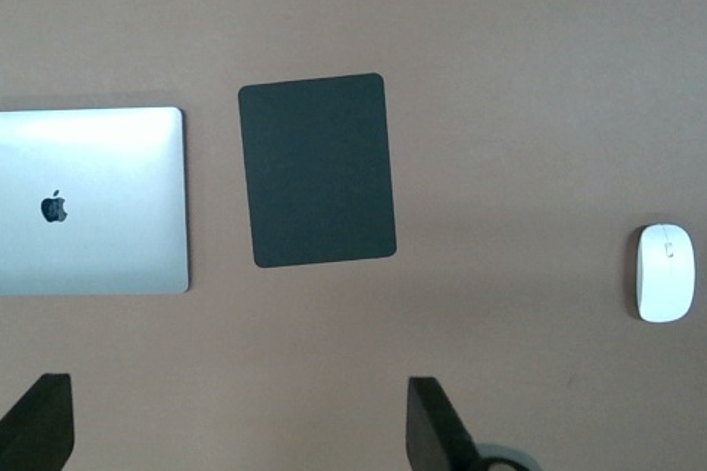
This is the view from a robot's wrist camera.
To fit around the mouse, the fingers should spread 6.2cm.
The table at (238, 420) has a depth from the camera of 67.6cm.
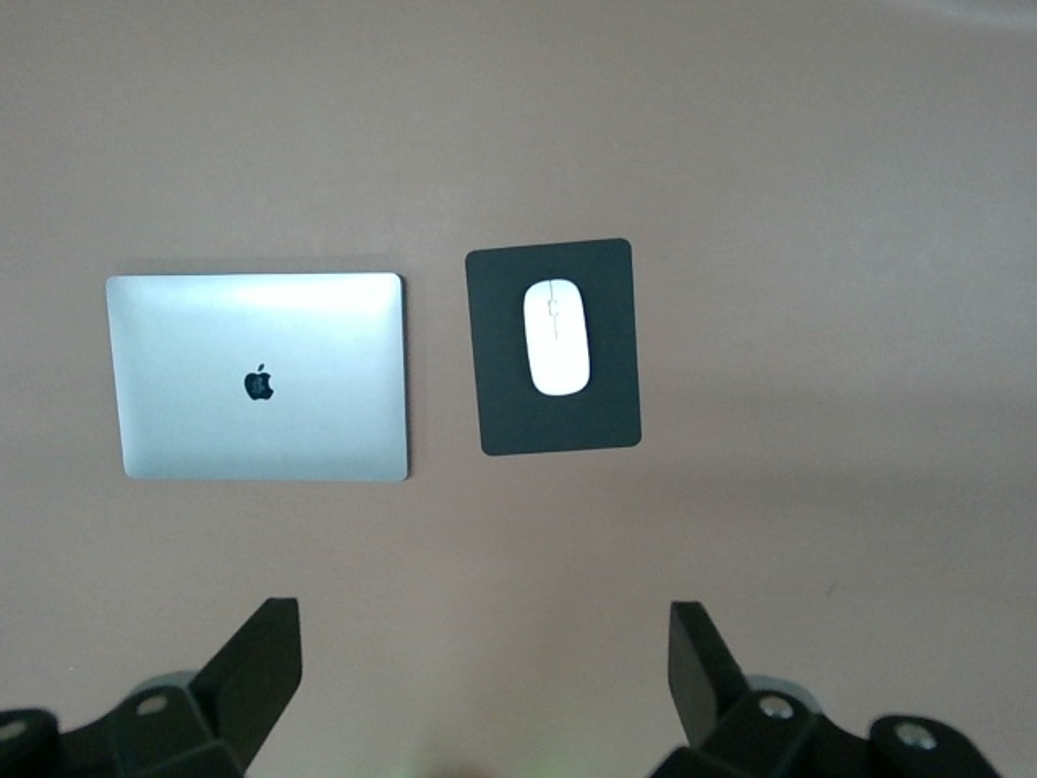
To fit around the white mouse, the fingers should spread 5.8cm.
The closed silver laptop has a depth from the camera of 64.1cm.
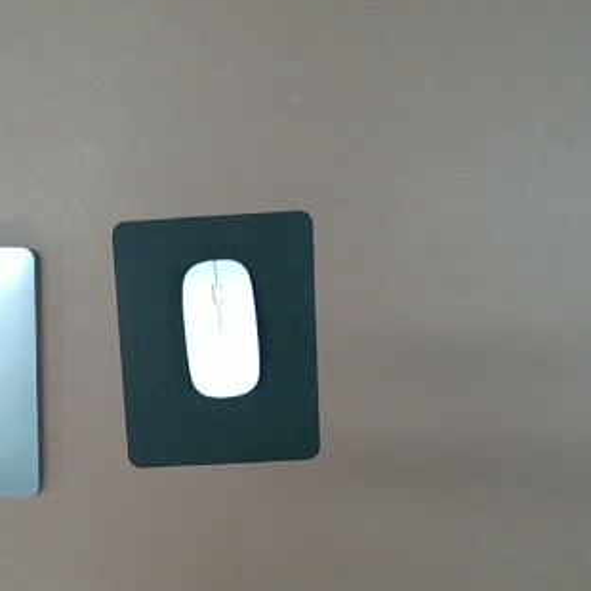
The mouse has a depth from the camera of 59.1cm.
